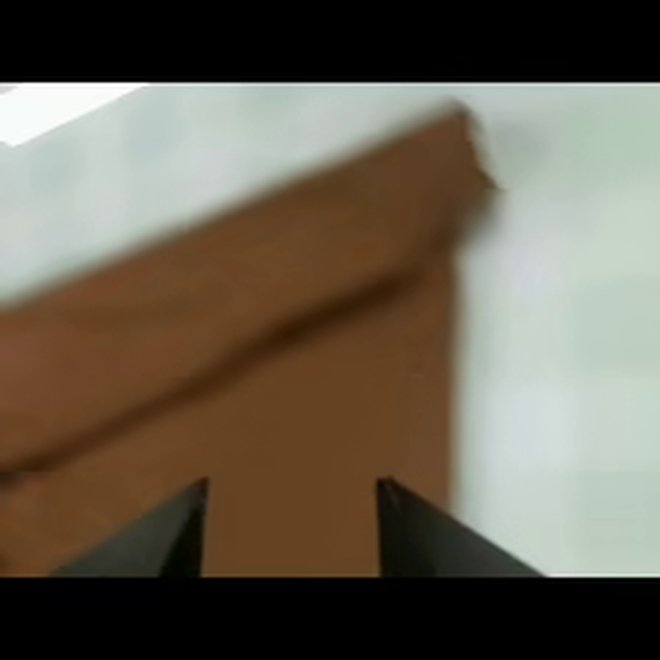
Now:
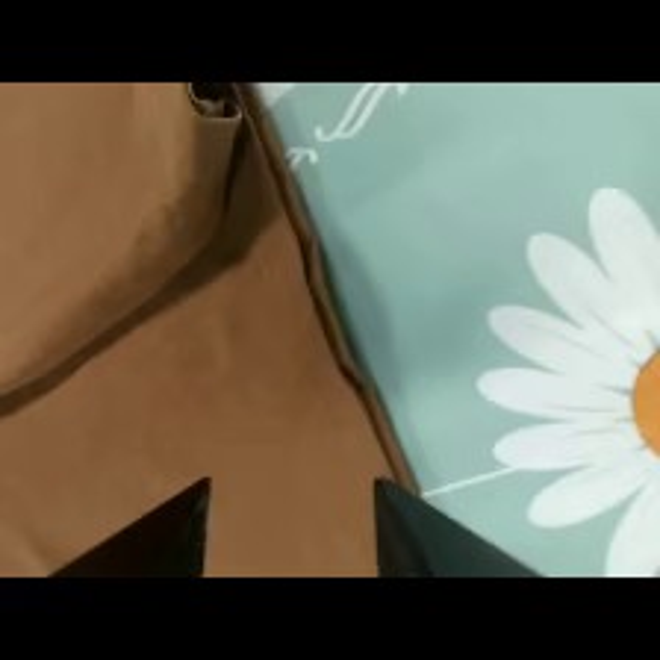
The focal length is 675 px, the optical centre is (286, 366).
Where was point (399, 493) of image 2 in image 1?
on the gripper
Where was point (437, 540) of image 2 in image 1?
on the gripper
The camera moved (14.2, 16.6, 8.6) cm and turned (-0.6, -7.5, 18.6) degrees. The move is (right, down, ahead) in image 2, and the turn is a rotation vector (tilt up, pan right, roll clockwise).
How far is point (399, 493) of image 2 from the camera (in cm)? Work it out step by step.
Match in image 1: it moves with the camera, so can't triangulate
Estimated depth ≈ 18.0 cm
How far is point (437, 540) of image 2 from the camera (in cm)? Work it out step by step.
Match in image 1: it moves with the camera, so can't triangulate
Estimated depth ≈ 14.9 cm
